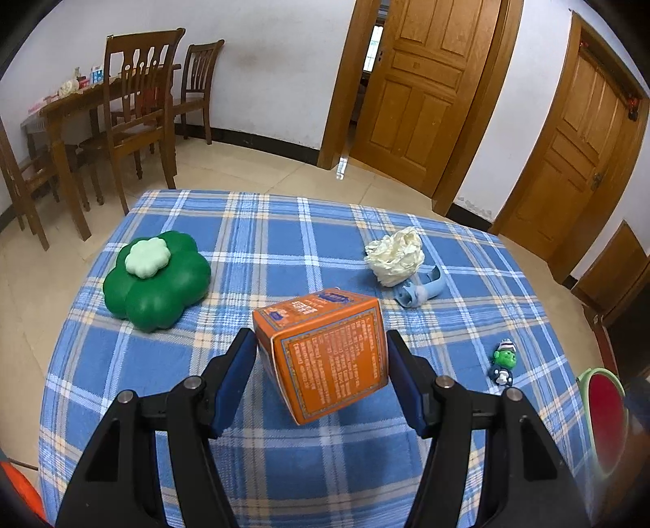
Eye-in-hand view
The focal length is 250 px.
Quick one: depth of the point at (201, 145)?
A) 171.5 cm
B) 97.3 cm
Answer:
A
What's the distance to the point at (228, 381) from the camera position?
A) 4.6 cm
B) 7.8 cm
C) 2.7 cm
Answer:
B
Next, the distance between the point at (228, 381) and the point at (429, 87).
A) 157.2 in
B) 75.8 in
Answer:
B
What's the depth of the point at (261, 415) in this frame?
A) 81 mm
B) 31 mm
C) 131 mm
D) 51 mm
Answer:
C
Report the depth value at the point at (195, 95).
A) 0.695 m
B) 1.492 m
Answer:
B
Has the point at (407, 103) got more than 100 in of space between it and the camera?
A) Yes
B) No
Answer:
B
